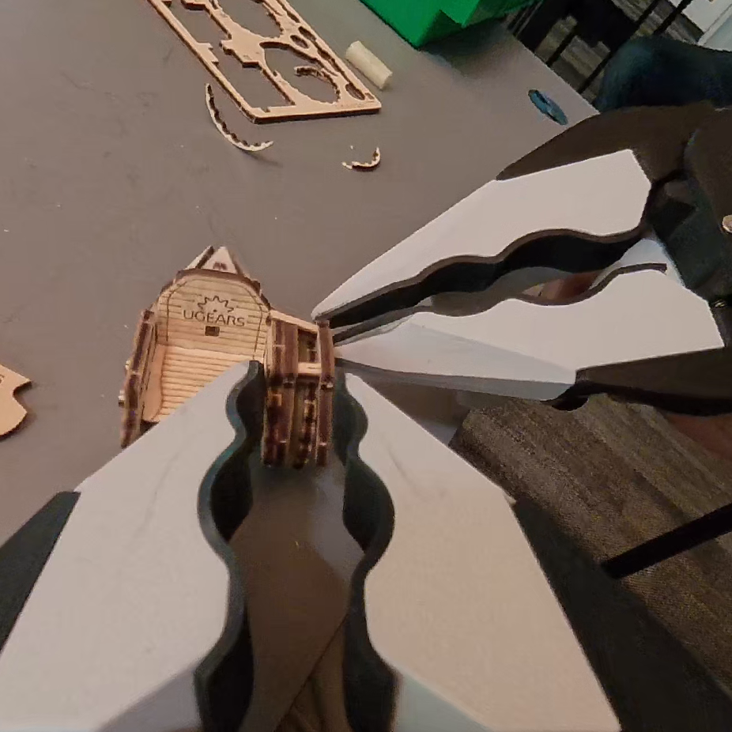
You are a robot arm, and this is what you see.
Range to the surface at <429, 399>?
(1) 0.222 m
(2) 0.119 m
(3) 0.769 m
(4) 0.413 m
1
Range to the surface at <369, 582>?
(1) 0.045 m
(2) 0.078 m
2
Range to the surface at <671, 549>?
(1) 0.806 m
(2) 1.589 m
1
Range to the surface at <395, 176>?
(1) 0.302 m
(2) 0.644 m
1
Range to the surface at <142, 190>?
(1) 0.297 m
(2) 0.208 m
2
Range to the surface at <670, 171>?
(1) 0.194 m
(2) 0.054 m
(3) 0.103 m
1
